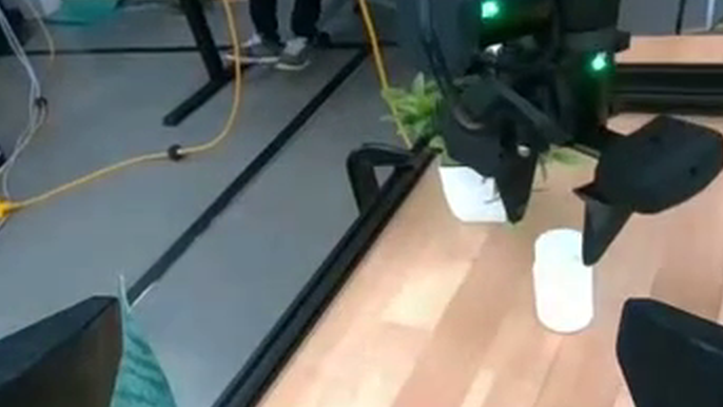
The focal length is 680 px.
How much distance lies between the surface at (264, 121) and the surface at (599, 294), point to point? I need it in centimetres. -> 270.3 cm
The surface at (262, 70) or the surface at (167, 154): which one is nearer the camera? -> the surface at (167, 154)
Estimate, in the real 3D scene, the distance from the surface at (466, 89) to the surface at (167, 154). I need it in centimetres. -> 285.5 cm
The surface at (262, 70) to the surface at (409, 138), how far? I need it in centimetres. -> 315.4 cm
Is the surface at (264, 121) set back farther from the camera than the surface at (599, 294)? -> yes
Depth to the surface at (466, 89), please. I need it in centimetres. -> 40.3 cm
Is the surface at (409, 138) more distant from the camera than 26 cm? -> yes
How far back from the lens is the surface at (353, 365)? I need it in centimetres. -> 54.3 cm
